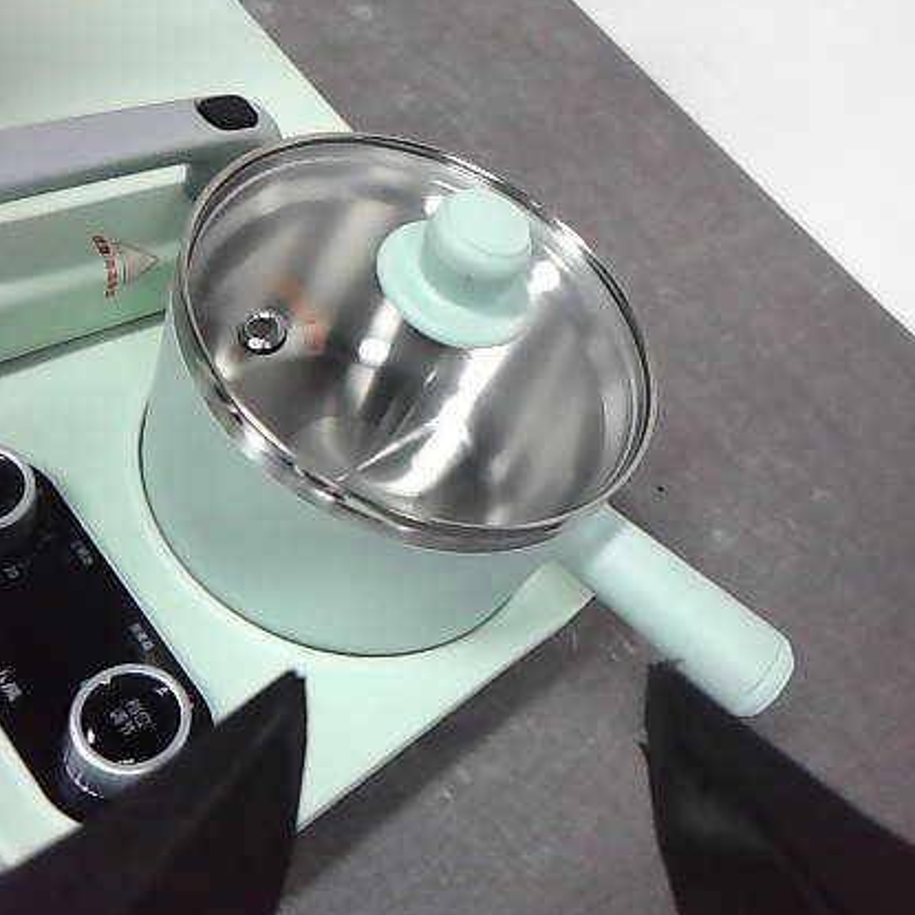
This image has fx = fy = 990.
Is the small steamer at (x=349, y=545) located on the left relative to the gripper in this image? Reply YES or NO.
YES
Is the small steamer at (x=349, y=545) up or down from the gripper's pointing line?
down
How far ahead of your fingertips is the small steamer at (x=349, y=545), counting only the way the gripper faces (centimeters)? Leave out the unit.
14.9
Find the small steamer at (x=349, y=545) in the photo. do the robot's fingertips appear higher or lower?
lower
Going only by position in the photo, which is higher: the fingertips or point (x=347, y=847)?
the fingertips
